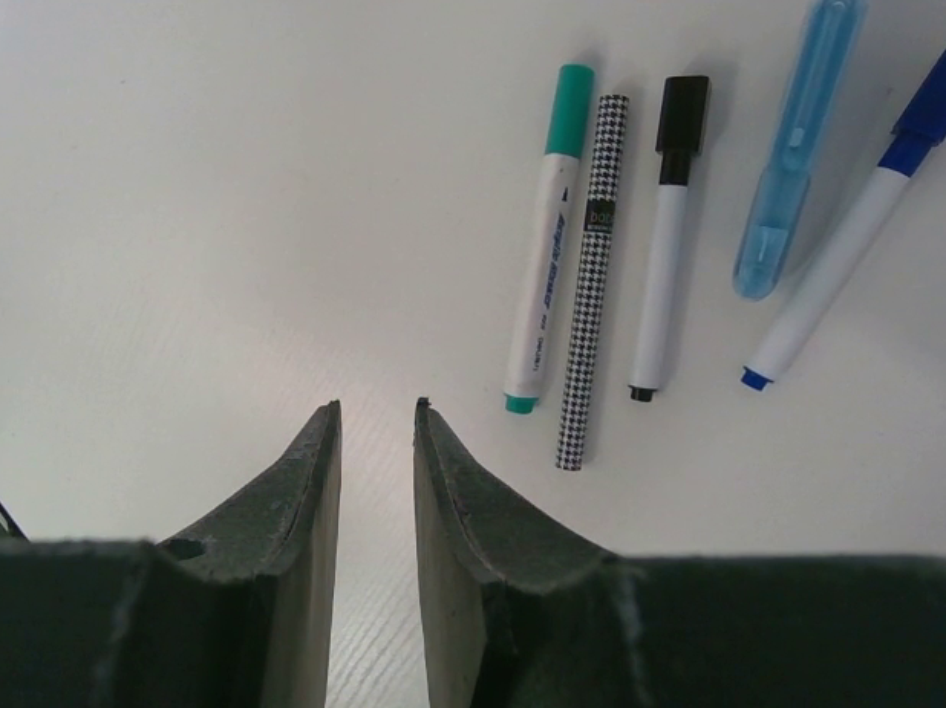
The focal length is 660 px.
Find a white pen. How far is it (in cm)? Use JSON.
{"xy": [683, 109], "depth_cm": 20.5}
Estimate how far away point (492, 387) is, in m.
0.252
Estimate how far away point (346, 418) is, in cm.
28.6
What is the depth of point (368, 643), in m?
0.288
